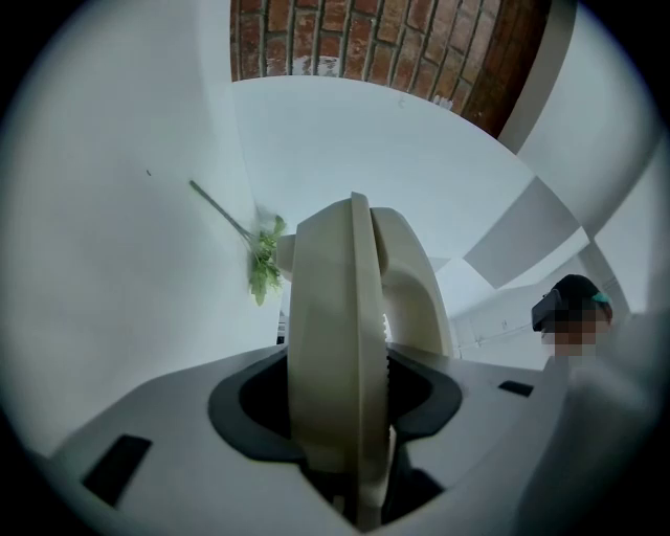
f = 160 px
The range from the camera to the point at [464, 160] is 22.0 centimeters.
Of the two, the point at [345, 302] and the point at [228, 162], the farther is the point at [228, 162].
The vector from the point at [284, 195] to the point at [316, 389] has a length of 31.7 centimeters.
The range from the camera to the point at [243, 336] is 24.9 centimeters.
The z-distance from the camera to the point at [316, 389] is 6.9 centimeters.
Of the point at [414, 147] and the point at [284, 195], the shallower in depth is the point at [414, 147].
